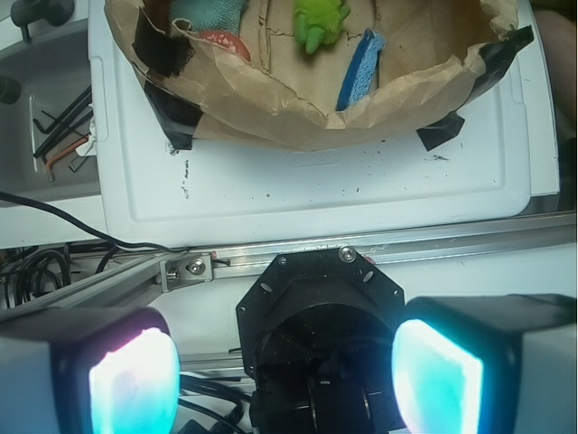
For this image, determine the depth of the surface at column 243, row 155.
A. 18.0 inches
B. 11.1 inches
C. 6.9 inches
B
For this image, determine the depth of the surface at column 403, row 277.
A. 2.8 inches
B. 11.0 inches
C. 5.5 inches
B
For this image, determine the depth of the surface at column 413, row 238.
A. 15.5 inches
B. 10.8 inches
B
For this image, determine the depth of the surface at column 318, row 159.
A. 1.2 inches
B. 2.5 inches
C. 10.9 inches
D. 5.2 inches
C
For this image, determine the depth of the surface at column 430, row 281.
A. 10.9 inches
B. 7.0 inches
A
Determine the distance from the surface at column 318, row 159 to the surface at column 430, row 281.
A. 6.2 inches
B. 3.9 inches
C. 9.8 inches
A
